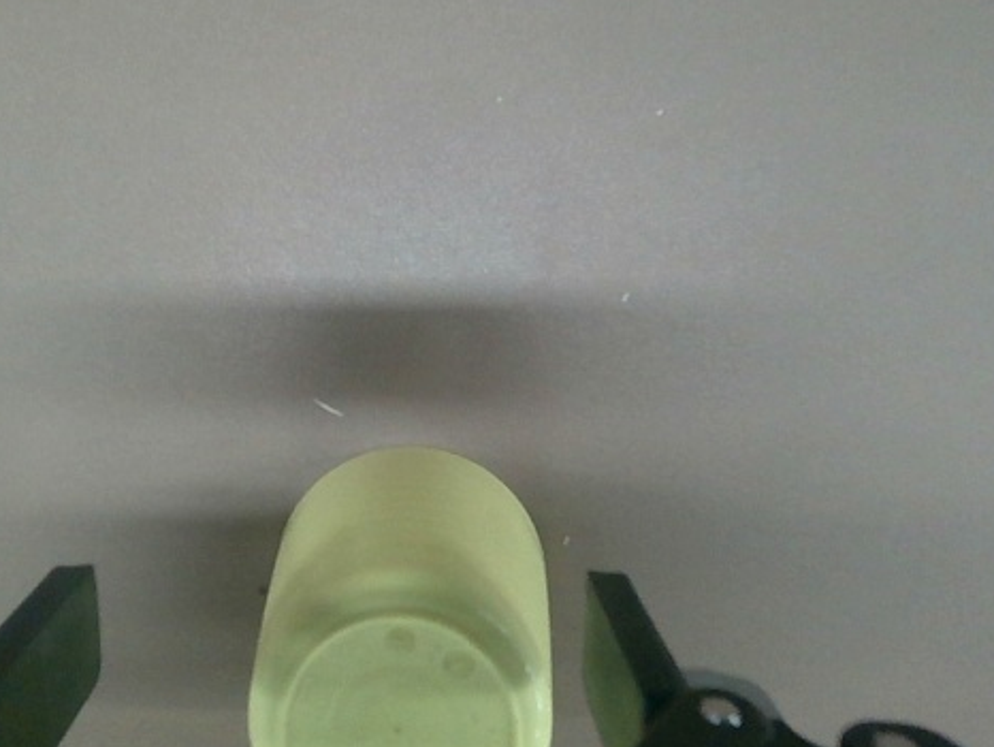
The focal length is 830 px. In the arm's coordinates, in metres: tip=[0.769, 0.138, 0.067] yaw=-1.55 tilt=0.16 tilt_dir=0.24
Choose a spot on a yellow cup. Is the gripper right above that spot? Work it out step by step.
Yellow cup: pixel (406, 630)
Where the gripper would land: (349, 592)
Gap right in the image ≈ 0.011 m
Gap up in the image ≈ 0.000 m
Image right, in the arm's axes = (cos(yaw), sin(yaw)) = (cos(-1.55), sin(-1.55)) = (0.021, -1.000)
Image up, in the arm's axes = (-sin(yaw), cos(yaw)) = (1.000, 0.021)
Move = gap right × image right + gap up × image up = 0.011 × (0.021, -1.000) + 0.000 × (1.000, 0.021) = (0.000, -0.011) m
Goal = tip + move = (0.769, 0.138) + (0.000, -0.011) = (0.769, 0.127) m
Length of the move = √(0.000² + (-0.011)²) = 0.011 m
Lined up (within 0.02 m)? 0.011 < 0.02, so yes
